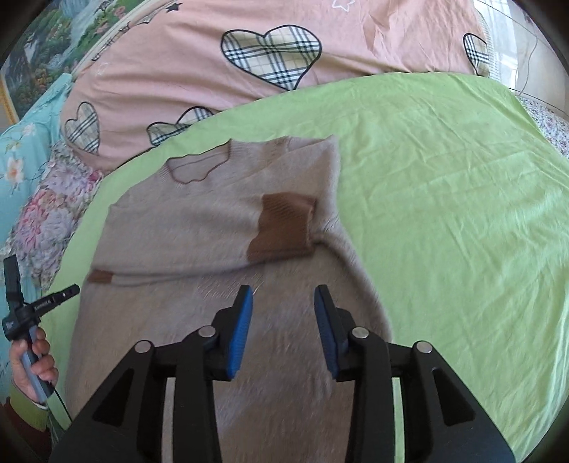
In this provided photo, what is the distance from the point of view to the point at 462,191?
185 mm

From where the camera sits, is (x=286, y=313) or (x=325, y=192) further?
(x=325, y=192)

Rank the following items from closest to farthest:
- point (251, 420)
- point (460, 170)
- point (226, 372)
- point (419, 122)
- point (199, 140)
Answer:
point (226, 372), point (251, 420), point (460, 170), point (419, 122), point (199, 140)

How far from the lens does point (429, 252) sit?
165mm

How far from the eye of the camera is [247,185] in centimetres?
30.2

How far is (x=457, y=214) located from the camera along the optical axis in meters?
0.173

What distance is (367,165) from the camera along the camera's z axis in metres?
0.260

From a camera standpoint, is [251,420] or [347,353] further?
[251,420]

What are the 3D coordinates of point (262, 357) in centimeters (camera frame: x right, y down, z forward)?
(-1.7, 9.9, 16.0)

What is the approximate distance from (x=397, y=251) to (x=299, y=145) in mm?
210

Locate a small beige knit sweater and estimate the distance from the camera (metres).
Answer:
[199, 228], 0.269 metres

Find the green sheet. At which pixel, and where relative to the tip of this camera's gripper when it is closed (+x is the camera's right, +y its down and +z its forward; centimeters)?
(445,199), offset (17.4, -7.6, 5.9)

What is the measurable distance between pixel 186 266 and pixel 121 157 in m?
0.538

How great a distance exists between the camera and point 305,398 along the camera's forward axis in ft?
0.409

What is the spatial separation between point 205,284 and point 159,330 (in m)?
0.083

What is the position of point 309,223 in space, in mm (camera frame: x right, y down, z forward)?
(25, -13, 210)

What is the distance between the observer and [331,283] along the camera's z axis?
178 millimetres

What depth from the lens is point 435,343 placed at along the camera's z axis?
119 mm
